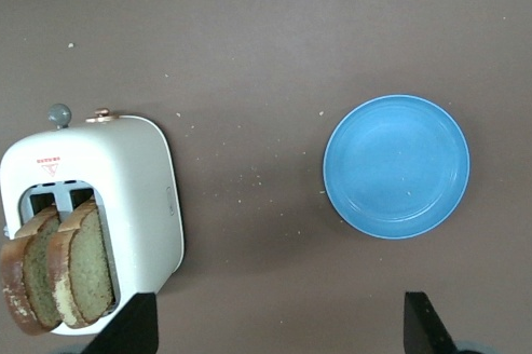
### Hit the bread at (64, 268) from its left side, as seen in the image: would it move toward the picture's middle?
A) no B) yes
B

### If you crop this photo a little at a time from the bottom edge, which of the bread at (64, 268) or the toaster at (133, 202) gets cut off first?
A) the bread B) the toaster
A

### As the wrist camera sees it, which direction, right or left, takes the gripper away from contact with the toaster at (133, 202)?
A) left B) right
B

